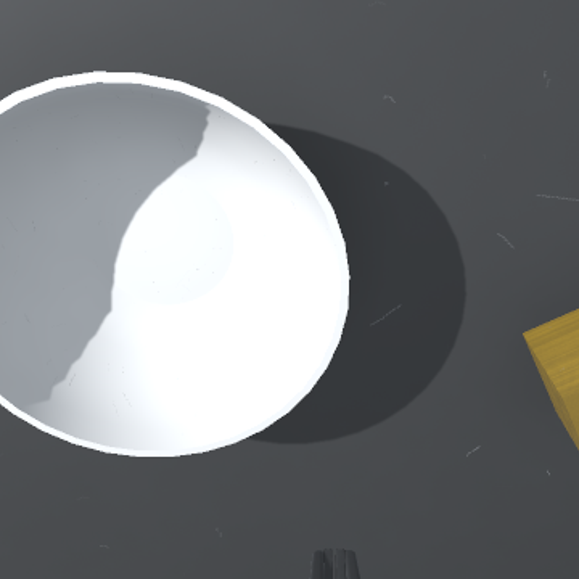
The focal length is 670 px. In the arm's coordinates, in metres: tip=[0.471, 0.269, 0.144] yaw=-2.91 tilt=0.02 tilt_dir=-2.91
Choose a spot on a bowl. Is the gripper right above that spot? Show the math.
Bowl: pixel (132, 264)
Where the gripper would land: (314, 266)
Gap right in the image ≈ -0.073 m
Gap up in the image ≈ -0.008 m
Image right, in the arm's axes = (cos(yaw), sin(yaw)) = (cos(-2.91), sin(-2.91)) = (-0.973, -0.230)
Image up, in the arm's axes = (-sin(yaw), cos(yaw)) = (0.230, -0.973)
Move = gap right · image right + gap up · image up = -0.073 · (-0.973, -0.230) + (-0.008) · (0.230, -0.973) = (0.069, 0.025) m
Goal = tip + move = (0.471, 0.269) + (0.069, 0.025) = (0.540, 0.294) m
Distance to move = √(0.069² + 0.025²) = 0.073 m
Lined up (within 0.02 m)? 0.073 ≥ 0.02, so no
